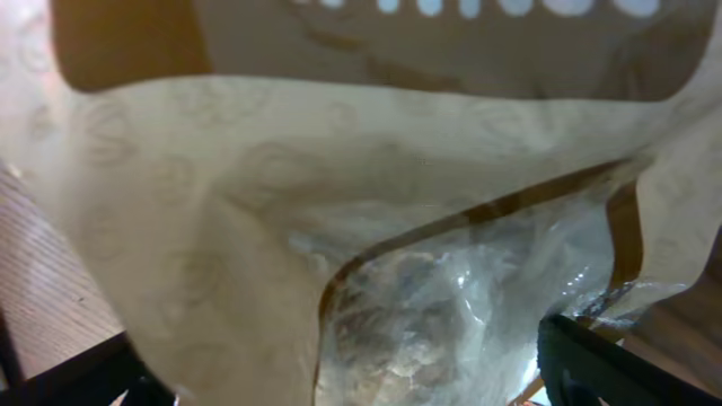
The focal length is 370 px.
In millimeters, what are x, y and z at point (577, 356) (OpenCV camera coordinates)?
(46, 33, 78)

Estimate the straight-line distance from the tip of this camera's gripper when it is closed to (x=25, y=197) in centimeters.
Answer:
10.4

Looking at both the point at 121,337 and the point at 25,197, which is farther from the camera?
the point at 25,197

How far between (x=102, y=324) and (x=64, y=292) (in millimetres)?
16

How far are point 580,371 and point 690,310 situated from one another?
0.041 metres

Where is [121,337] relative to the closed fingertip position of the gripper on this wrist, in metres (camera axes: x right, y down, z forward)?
(-0.050, -0.006, -0.019)

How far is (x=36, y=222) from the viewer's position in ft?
0.360

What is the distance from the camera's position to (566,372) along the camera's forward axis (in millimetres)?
82

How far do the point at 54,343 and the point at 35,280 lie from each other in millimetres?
30

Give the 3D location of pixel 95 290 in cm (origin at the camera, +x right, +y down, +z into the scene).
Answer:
(-8.8, 2.9, 11.9)

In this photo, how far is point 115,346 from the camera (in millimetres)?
72

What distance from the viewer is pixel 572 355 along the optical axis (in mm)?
79

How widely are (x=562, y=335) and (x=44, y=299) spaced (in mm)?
161

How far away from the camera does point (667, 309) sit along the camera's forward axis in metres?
0.093

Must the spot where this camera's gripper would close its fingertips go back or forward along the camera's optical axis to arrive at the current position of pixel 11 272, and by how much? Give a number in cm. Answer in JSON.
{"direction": "forward", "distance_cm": 2.6}

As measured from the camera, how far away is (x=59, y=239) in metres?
0.111

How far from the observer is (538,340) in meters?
0.096

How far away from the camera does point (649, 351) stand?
9.9 centimetres

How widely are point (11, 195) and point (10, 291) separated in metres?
0.042

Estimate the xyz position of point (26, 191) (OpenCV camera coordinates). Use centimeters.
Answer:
(-9.7, -0.4, 10.4)

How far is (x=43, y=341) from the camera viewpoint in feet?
0.443
